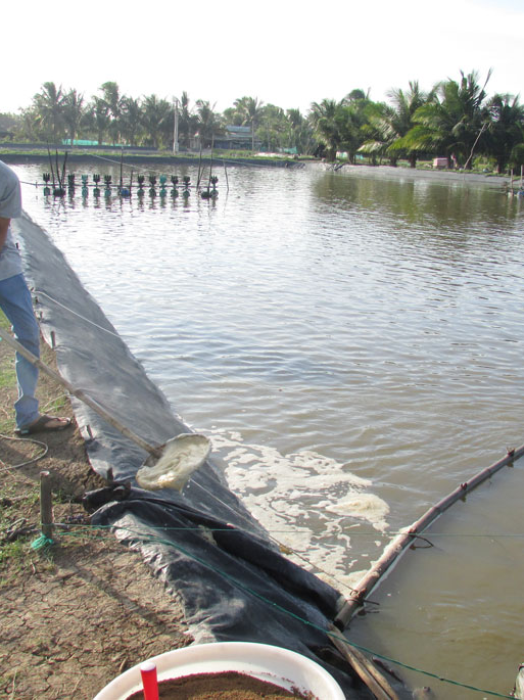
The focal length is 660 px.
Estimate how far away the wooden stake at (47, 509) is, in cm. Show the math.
Endpoints: (45, 470), (47, 538)
True size ≈ 31.7 cm
Size in pixels = sqrt((47 - 45)^2 + (538 - 470)^2) = 68 px
Distance from the camera = focal length * true size / size in pixels = 660 * 31.7 / 68 = 307.7 cm
